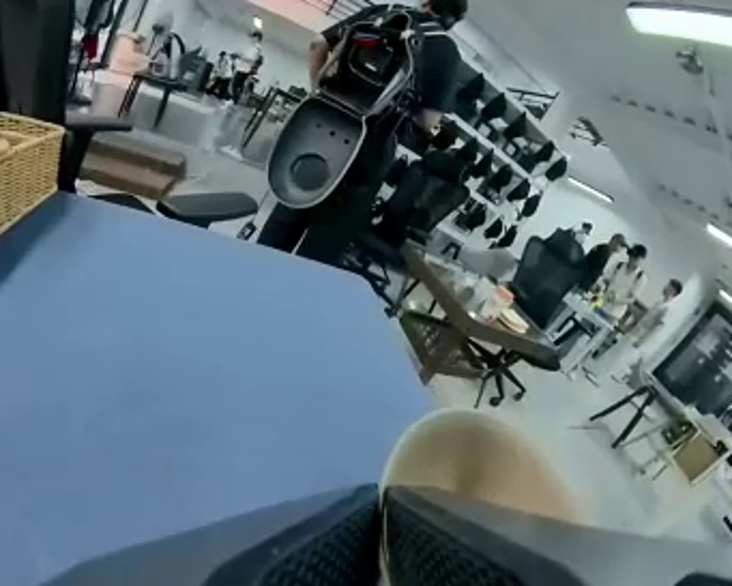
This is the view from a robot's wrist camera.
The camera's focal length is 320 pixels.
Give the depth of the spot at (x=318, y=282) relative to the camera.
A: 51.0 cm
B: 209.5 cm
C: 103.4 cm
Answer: A
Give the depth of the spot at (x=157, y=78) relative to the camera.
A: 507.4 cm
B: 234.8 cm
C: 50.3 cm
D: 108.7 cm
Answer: B
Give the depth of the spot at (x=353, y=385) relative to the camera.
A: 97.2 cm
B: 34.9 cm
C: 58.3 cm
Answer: B
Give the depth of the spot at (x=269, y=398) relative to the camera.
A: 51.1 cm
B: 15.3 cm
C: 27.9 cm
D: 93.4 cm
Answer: C
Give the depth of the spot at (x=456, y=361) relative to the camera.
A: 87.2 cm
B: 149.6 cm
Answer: B
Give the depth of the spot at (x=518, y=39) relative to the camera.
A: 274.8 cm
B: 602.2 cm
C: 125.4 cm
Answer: A
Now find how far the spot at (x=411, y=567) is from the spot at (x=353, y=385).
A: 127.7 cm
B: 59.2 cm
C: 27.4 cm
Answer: C
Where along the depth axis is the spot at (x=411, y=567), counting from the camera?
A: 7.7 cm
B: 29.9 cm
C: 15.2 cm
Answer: A
